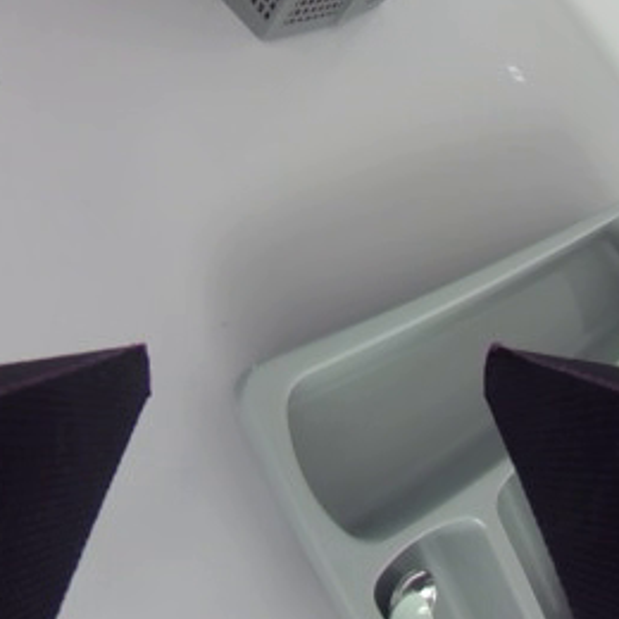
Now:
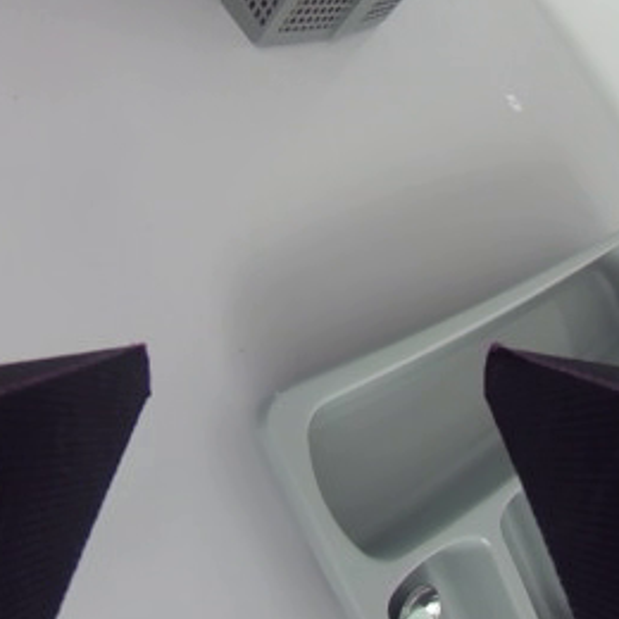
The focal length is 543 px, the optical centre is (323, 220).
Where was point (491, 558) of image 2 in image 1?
[487, 540]
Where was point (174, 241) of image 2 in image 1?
[155, 218]
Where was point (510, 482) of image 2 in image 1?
[506, 464]
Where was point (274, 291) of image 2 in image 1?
[259, 266]
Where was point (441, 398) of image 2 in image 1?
[437, 373]
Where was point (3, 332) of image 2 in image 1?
out of view
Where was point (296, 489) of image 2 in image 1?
[274, 466]
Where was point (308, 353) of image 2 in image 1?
[294, 328]
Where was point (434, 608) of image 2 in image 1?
[429, 592]
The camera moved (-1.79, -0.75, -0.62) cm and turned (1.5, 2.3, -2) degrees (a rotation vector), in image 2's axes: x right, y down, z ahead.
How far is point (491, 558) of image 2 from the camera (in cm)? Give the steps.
In image 1: (487, 540)
Lens distortion: too large to triangulate
Depth ≈ 19.7 cm
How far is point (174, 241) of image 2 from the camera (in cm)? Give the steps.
In image 1: (155, 218)
Lens distortion: small
With the camera's turn undone = (155, 218) rotated by (-1.5, -2.3, 2) degrees = (131, 226)
Parallax in x = 131 - 174 = -43 px
Pixels from centre = 131 - 323 = -192 px
Depth = (focal length × move right - pixels from centre × move ahead) / parallax = (543 × (-1.79) - (-192) × (-0.62)) / (-43) = (-971.97 - 119.04) / (-43) = -1091.01 / (-43) = 25.4 cm
